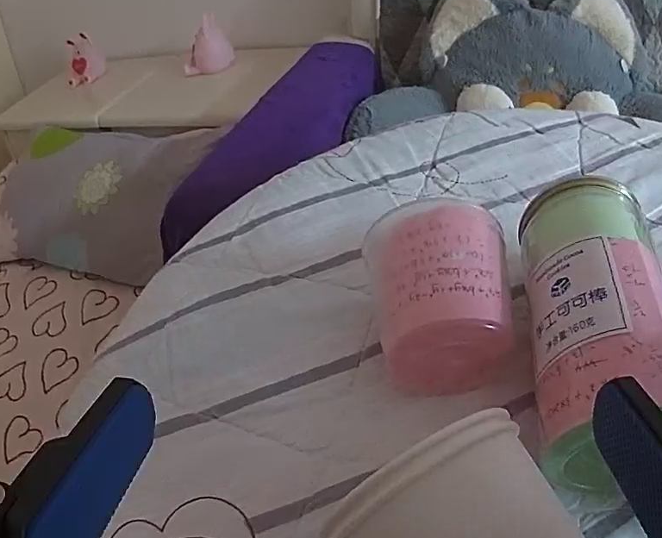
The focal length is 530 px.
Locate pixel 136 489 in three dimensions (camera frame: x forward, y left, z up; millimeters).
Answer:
(203, 84, -95)

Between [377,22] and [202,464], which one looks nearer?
[202,464]

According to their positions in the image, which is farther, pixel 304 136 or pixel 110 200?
pixel 110 200

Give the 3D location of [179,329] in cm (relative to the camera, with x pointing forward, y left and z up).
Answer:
(26.9, 7.9, -3.2)

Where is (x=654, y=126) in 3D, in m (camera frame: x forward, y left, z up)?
(0.374, -0.270, 0.116)

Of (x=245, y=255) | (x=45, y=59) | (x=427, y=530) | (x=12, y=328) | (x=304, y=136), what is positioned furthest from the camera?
(x=45, y=59)

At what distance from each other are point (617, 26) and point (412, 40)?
1.266ft

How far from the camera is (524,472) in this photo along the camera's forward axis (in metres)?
0.137

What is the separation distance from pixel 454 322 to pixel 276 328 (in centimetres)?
10.2

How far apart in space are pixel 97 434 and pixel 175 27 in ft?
4.842

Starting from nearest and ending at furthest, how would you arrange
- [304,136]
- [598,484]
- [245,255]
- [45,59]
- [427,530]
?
[427,530] → [598,484] → [245,255] → [304,136] → [45,59]

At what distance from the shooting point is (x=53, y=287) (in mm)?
974

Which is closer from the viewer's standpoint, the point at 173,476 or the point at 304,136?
the point at 173,476

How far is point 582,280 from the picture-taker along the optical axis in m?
0.186

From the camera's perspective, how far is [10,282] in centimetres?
100.4

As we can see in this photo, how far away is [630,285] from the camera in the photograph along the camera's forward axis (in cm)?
17.7

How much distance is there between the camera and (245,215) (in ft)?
1.127

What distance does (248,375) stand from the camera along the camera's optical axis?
24.4cm

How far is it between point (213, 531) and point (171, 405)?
0.068 metres

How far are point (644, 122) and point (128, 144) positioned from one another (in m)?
0.953

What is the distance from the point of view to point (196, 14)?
128.5 centimetres

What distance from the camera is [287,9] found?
1.202 meters

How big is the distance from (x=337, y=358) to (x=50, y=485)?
0.179 meters
